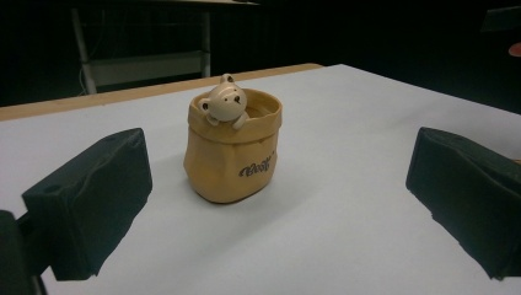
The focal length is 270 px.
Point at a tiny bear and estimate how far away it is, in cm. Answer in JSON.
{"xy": [224, 102], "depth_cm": 17.7}
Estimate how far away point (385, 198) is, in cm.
25.7
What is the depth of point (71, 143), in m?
0.284
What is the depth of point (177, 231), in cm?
19.9
